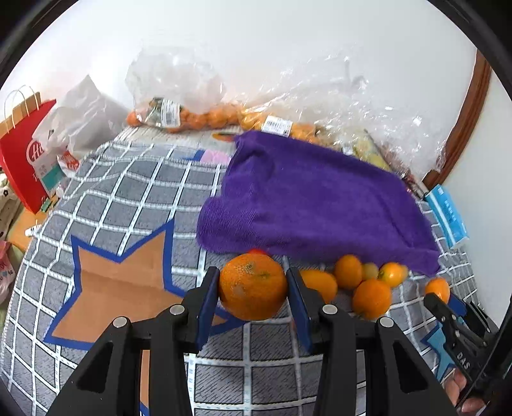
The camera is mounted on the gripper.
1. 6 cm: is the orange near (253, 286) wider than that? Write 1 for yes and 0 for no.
0
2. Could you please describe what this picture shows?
A black gripper is in front of an orange on a bed with a grey checked cover, with a folded purple cloth, more fruit and clear plastic bags around it.
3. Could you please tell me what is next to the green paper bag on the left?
The paper bag is actually red; a white plastic bag is beside it.
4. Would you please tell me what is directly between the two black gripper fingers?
An orange.
